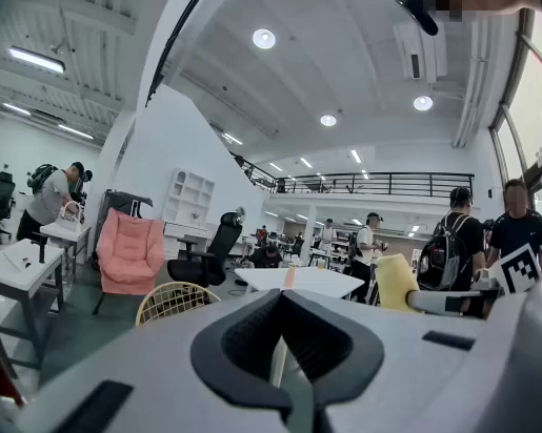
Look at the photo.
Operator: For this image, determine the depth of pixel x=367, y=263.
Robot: 221 centimetres.
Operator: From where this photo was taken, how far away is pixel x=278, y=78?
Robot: 430 centimetres.
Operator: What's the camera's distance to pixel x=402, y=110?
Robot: 387 centimetres.
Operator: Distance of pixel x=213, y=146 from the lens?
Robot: 369 centimetres.
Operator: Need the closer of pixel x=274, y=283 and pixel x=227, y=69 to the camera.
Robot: Pixel x=274, y=283.
